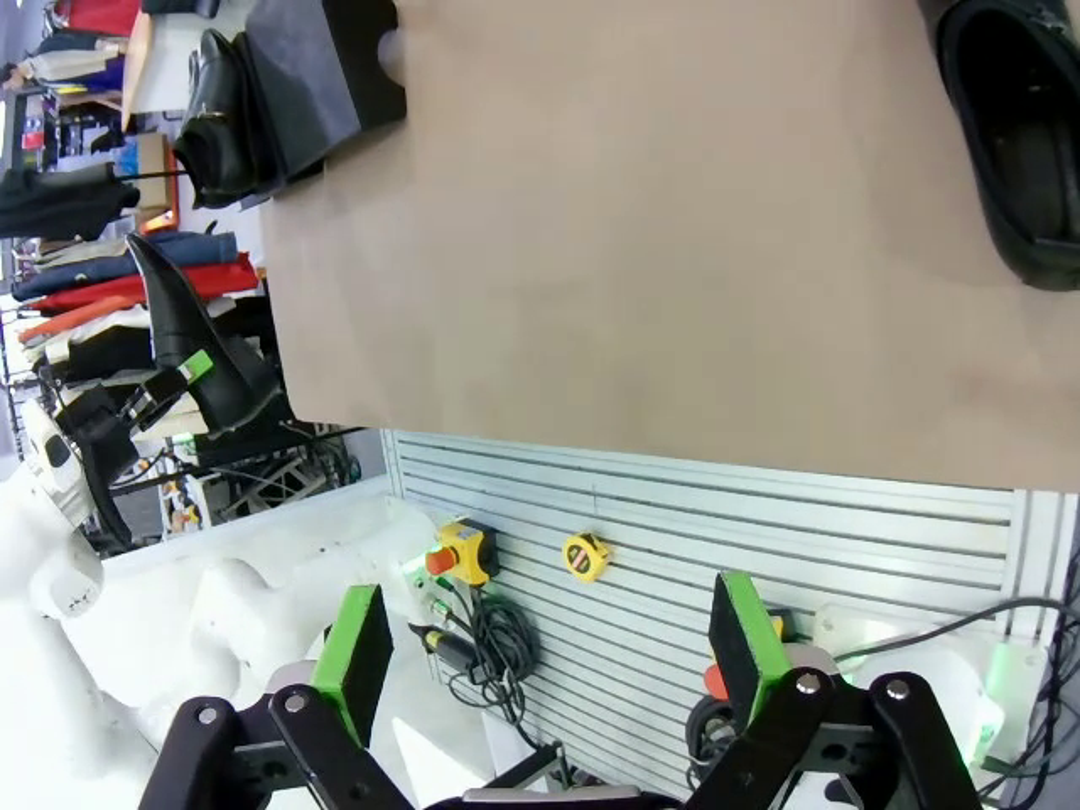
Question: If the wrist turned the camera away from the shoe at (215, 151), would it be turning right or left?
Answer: Right

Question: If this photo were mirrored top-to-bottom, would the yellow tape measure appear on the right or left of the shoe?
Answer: Right

